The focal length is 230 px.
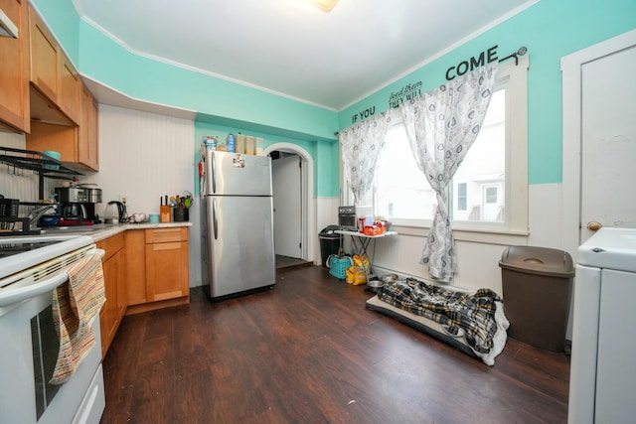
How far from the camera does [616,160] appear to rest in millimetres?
1576

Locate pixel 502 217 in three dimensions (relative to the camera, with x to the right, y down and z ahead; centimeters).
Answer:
(175, 6, 217)

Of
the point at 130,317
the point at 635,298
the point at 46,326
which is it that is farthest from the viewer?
the point at 130,317

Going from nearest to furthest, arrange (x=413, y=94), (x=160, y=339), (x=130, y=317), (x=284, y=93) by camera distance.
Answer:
1. (x=160, y=339)
2. (x=130, y=317)
3. (x=413, y=94)
4. (x=284, y=93)

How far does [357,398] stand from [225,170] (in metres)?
2.37

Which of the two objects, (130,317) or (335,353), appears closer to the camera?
(335,353)

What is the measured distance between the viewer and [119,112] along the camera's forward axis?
2.66 m

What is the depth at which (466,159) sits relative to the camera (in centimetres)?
244

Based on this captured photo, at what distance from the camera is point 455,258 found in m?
2.44

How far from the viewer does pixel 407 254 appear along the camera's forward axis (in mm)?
2963

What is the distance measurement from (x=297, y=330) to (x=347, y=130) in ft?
9.95

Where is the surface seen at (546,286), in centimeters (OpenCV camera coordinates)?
(161, 53, 161)

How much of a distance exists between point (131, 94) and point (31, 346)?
2740mm

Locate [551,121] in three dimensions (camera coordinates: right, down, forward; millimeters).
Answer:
(1881, -730, 1846)

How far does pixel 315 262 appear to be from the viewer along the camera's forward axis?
4.16 meters

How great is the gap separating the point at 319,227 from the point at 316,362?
265 cm

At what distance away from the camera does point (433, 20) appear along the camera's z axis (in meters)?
2.13

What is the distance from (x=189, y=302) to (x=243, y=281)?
1.99ft

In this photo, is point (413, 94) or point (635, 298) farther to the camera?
point (413, 94)

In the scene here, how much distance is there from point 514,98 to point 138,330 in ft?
12.7

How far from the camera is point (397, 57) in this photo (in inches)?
105

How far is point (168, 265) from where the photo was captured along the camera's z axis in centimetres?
238

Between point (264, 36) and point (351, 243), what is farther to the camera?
point (351, 243)
